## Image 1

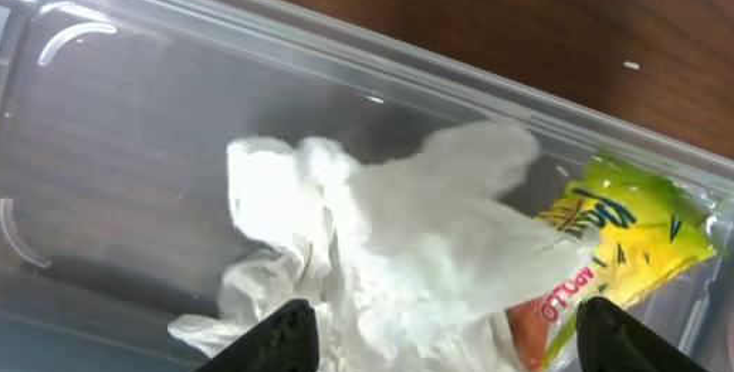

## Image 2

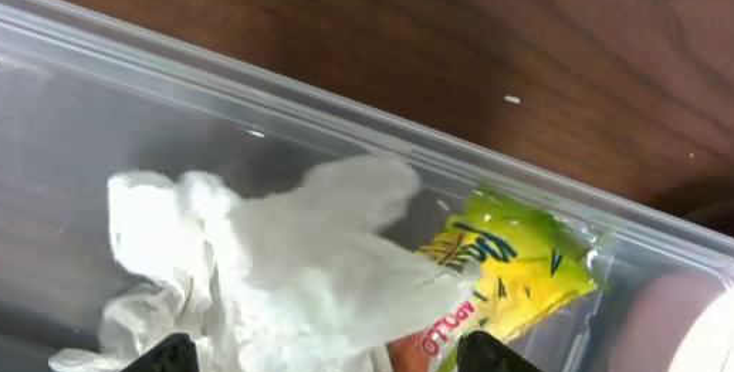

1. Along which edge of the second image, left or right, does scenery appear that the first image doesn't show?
right
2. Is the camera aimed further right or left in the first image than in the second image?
left
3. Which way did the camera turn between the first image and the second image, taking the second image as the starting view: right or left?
left
